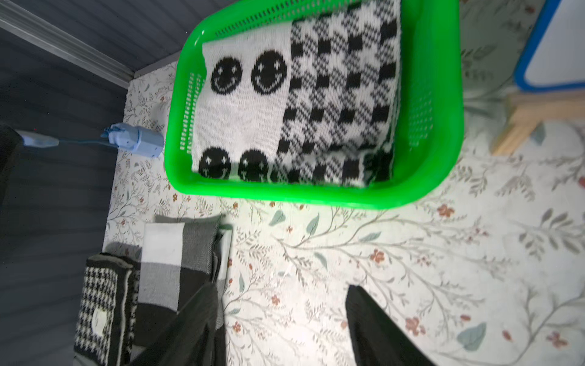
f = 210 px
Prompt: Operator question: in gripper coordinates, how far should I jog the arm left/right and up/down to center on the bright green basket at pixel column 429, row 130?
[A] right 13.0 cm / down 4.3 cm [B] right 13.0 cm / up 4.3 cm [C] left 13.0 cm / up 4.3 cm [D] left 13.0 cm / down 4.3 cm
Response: B

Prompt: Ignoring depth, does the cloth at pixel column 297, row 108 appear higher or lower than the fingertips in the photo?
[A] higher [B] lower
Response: A

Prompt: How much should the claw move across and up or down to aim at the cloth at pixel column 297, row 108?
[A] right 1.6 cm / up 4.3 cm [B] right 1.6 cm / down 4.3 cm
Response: A

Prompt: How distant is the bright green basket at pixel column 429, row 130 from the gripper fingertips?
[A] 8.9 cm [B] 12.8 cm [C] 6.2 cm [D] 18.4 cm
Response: D

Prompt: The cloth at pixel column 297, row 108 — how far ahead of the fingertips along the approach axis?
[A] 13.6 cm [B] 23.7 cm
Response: B

